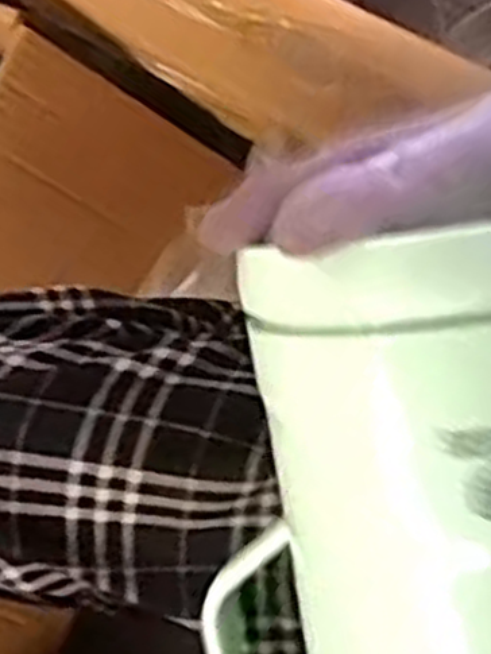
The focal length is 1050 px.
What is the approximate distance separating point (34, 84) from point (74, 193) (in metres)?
0.07

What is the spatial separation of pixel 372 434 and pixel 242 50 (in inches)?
13.22

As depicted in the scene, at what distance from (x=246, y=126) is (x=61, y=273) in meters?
0.16

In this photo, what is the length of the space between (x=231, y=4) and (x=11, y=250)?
0.20m

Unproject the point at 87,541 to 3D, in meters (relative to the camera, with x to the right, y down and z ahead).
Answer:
(-0.057, 0.077, 0.379)

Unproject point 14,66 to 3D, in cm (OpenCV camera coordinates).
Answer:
(-13.6, -15.4, 63.7)

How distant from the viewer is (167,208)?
2.269 ft

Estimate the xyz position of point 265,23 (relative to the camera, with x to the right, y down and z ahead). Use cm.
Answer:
(1.1, -15.5, 54.1)

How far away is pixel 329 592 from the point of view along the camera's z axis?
32.7cm

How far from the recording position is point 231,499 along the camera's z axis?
376mm

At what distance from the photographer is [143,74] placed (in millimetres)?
708

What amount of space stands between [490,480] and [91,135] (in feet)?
1.50

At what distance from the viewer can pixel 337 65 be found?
550mm

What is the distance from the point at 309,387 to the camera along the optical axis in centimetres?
31.9

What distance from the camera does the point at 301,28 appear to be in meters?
0.53

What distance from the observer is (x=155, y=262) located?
688mm

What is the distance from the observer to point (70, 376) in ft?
1.26
